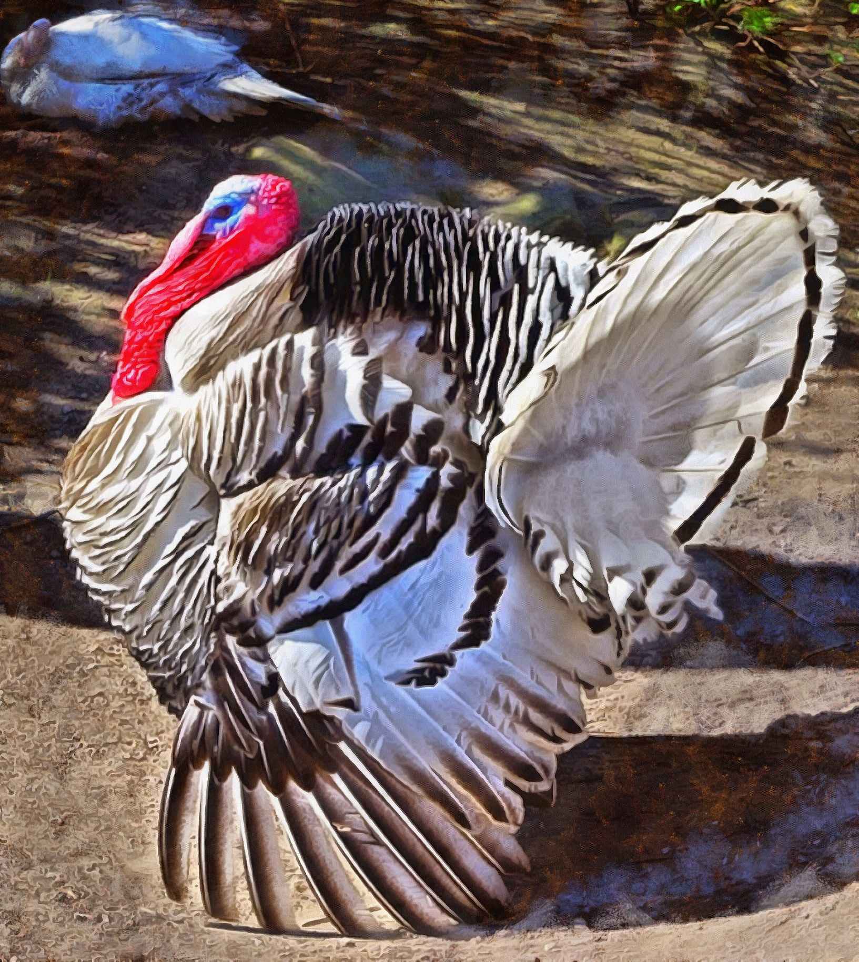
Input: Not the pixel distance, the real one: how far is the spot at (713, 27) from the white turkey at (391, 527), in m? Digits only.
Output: 0.67
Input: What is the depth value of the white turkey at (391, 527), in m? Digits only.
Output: 1.26
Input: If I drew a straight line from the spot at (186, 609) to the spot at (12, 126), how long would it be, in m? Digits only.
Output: 0.54
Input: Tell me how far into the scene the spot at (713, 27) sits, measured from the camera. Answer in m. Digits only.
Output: 1.49
